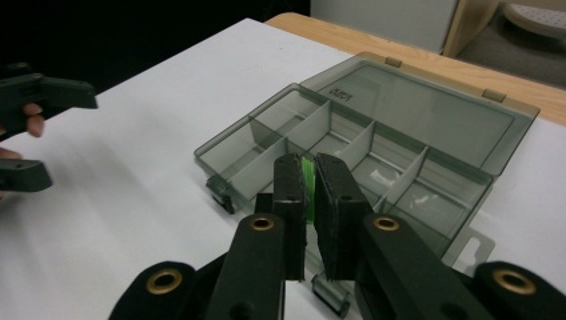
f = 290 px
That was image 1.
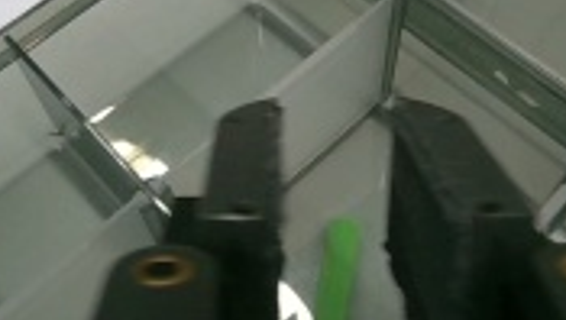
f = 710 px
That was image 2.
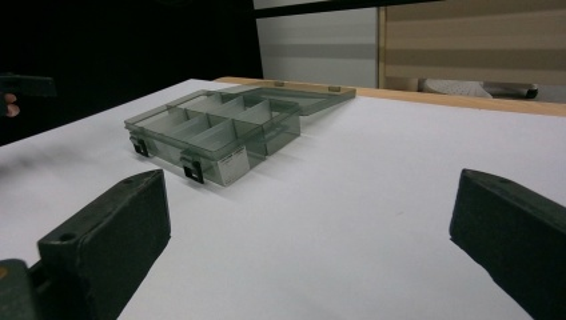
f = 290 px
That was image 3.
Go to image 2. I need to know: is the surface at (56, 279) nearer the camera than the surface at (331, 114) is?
yes
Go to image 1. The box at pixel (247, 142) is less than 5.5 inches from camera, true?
no
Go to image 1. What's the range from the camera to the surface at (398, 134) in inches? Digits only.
9.5
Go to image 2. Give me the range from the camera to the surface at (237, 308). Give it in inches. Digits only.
2.9
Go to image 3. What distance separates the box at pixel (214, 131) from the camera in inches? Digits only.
12.3
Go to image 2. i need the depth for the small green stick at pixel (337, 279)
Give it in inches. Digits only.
6.0
